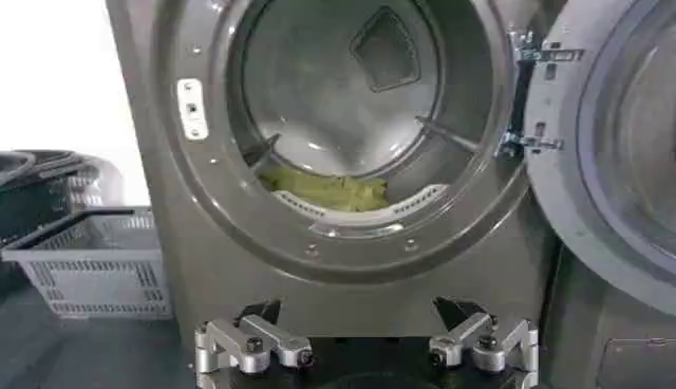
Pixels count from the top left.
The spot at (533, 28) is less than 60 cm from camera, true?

yep

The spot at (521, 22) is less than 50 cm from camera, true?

yep

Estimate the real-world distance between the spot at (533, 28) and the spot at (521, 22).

1.2 cm

